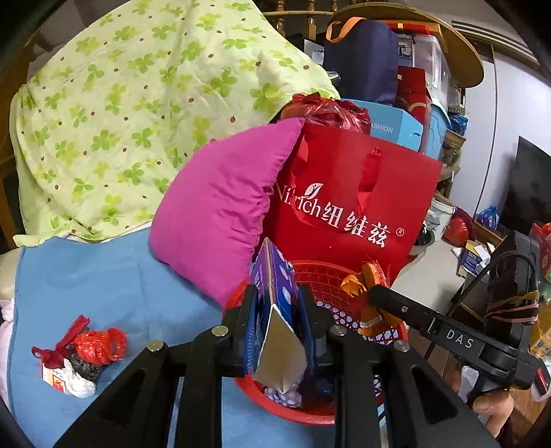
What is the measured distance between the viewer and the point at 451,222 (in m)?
1.368

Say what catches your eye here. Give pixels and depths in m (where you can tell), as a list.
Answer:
- red paper bag (351, 200): 0.334 m
- blue sheet (103, 282): 0.404 m
- green clover quilt (137, 103): 0.649 m
- magenta pillow (224, 206): 0.362 m
- blue carton (275, 293): 0.104 m
- red mesh basket (330, 275)

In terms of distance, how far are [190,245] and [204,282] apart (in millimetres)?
75

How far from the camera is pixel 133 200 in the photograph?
70.7 centimetres

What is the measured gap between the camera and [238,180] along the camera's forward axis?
0.363 meters

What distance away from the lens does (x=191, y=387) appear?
5.0 centimetres

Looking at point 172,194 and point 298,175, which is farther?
point 172,194

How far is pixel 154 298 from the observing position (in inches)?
15.40

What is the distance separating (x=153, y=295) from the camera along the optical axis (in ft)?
1.309

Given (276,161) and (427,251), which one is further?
(427,251)

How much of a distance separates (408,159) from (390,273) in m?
0.195

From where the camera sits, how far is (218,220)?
0.362 m

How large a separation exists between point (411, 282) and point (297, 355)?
129.6cm

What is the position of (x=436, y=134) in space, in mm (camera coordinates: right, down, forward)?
(767, -478, 696)

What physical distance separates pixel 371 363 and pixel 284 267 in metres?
0.085

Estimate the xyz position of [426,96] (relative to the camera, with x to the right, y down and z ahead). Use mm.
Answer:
(548, -503, 488)

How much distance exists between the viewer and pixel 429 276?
43.64 inches

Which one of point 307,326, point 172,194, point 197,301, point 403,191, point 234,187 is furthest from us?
point 172,194
